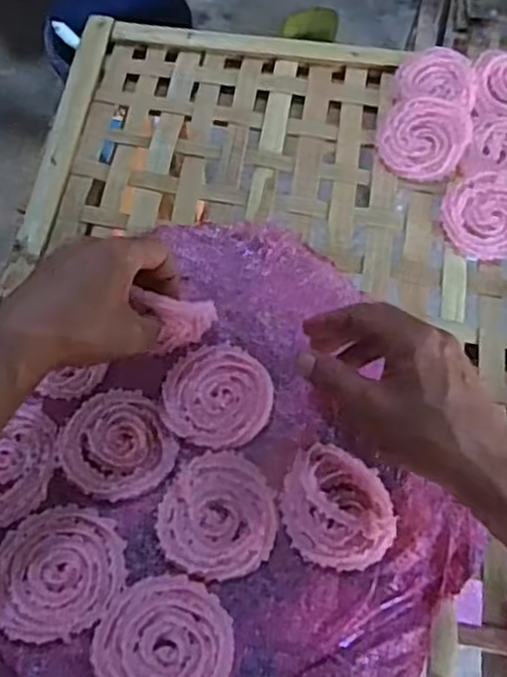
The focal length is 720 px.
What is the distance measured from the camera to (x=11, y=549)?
0.441 m

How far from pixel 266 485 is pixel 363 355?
0.350ft

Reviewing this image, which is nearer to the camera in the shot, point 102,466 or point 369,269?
point 102,466

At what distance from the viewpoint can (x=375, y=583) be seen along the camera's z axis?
1.470 feet

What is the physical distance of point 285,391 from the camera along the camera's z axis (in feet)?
1.640

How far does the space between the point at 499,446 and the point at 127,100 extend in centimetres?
43.6

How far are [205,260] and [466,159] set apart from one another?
23.8 centimetres

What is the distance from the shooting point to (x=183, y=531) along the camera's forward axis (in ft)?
1.485

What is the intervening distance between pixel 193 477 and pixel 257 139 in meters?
0.308

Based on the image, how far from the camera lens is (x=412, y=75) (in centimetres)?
63.3

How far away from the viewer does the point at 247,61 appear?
65.7 centimetres

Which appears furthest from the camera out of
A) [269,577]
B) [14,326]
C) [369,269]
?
[369,269]

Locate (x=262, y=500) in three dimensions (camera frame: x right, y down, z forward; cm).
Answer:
(0.5, 10.4, 46.5)

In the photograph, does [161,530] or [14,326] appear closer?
[14,326]

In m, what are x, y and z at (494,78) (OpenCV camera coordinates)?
(0.209, -0.226, 0.630)

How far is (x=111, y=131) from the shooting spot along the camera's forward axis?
614 millimetres

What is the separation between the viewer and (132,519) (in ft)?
1.497

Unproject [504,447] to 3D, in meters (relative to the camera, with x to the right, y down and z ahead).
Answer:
(0.131, 0.057, 0.384)

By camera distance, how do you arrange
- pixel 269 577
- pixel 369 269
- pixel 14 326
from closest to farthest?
pixel 14 326 → pixel 269 577 → pixel 369 269

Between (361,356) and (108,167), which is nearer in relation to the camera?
(361,356)

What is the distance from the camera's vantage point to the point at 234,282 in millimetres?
542

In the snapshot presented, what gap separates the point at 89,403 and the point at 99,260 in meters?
0.113

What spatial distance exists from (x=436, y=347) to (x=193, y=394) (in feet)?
0.577
